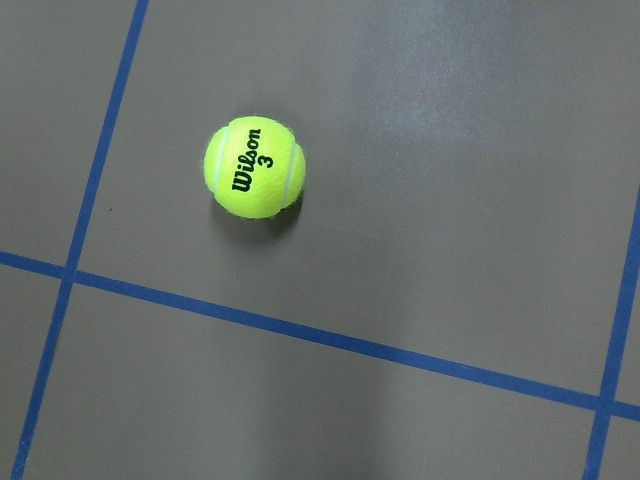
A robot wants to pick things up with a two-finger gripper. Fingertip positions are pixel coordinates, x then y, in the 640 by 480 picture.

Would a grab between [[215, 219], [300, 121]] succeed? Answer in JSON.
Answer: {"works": true}

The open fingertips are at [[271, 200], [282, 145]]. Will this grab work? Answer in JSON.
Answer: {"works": false, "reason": "too_narrow"}

